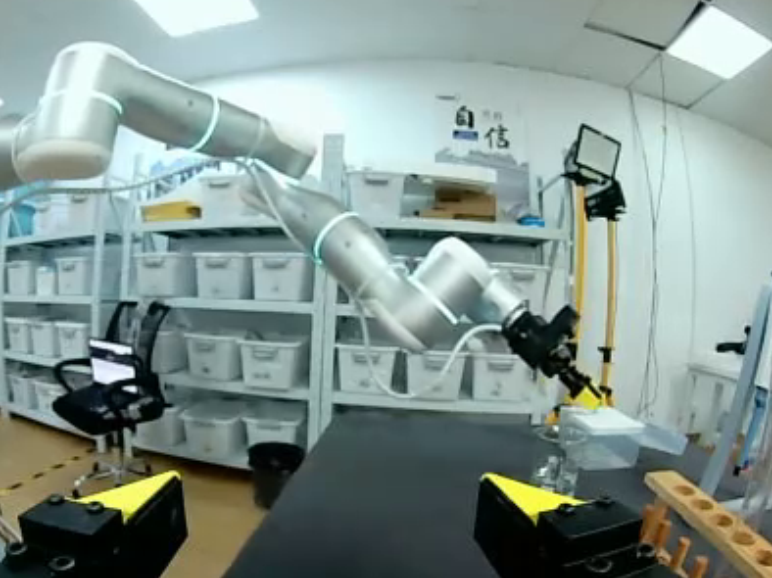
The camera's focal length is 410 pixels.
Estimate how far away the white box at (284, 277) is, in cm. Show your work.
Real span ~ 29.3 cm
Edge pixels: (253, 277), (312, 277)
Apparent span = 312 - 253 = 59 px
Depth = focal length * real span / apparent span = 410 * 29.3 / 59 = 203.6 cm
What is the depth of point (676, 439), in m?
0.479
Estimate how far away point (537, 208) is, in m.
2.171
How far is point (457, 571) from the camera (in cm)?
29.6
